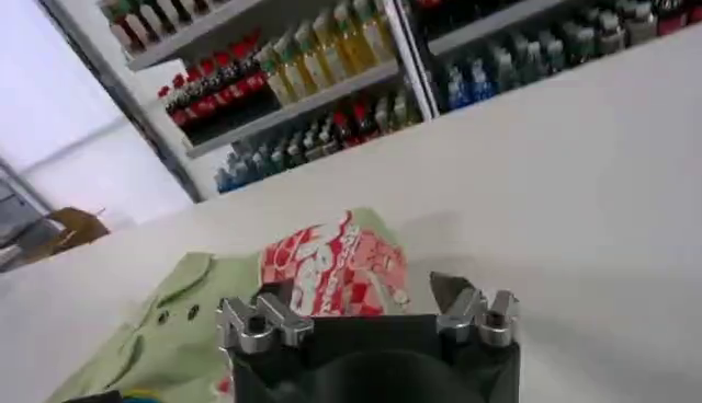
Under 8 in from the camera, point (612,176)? No.
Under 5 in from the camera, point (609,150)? No.
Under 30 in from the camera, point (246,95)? No.
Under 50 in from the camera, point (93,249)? Yes.
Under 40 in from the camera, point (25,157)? No.
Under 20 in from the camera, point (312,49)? No.
